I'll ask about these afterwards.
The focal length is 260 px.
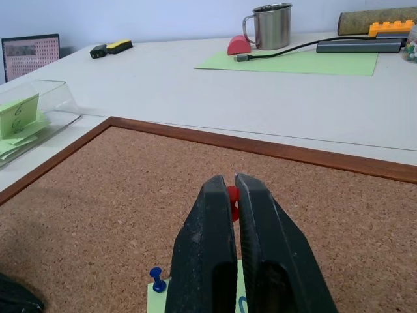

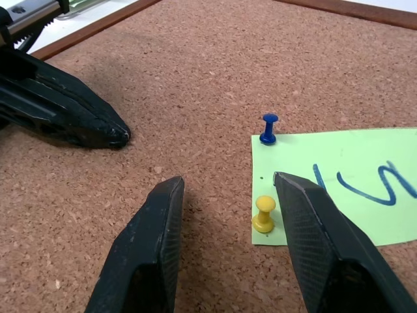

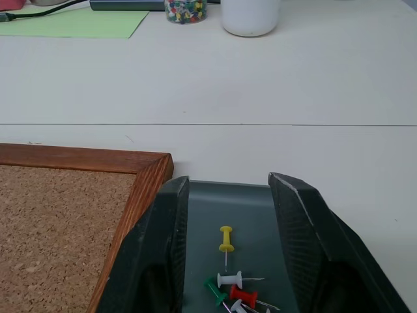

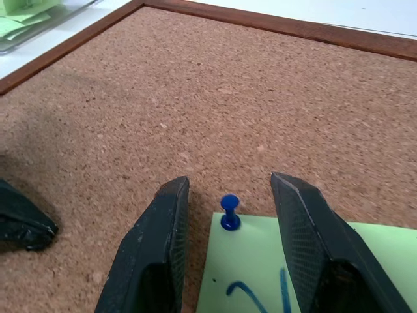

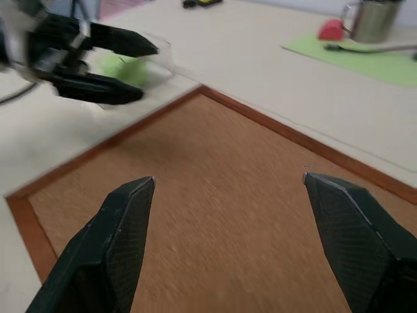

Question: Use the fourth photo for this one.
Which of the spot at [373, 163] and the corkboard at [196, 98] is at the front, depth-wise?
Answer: The spot at [373, 163].

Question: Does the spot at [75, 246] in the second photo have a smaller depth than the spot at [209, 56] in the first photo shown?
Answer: Yes.

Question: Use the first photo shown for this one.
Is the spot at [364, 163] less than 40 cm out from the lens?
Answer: Yes.

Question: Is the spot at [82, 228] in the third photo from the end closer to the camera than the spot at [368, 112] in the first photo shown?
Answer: Yes.

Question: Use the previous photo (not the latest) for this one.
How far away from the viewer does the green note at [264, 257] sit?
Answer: 9.0 cm.

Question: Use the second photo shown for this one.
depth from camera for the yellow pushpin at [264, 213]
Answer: 9.0 cm.

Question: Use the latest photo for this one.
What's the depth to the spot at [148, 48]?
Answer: 28.0 cm.

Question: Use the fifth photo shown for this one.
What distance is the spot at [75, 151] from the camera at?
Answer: 32.3 cm.

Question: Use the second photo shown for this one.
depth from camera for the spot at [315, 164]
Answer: 11.1 cm.

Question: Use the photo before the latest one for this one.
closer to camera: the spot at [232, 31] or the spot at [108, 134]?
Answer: The spot at [108, 134].

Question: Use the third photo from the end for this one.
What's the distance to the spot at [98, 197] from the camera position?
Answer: 16.6 cm.

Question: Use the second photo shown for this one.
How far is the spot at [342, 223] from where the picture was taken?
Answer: 7.0 cm.

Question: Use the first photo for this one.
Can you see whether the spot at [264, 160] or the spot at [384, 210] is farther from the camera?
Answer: The spot at [264, 160].

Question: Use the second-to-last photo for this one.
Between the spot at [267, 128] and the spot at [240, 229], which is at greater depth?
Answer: The spot at [267, 128].

